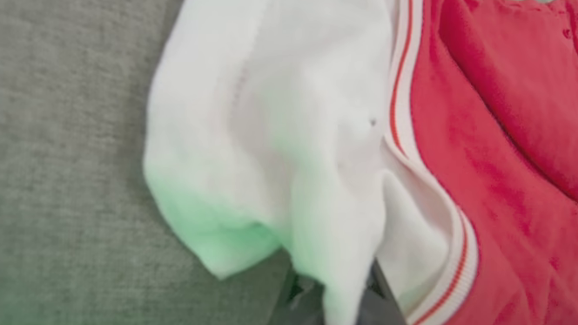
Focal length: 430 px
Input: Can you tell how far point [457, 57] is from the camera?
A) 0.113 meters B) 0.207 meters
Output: B
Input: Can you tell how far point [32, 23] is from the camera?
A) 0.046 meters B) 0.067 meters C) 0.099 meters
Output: C
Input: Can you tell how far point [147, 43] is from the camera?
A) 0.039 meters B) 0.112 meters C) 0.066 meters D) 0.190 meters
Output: B
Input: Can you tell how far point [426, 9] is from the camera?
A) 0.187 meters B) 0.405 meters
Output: A
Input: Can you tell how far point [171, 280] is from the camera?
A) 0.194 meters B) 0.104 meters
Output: B
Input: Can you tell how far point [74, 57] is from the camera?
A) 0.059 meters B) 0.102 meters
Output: B
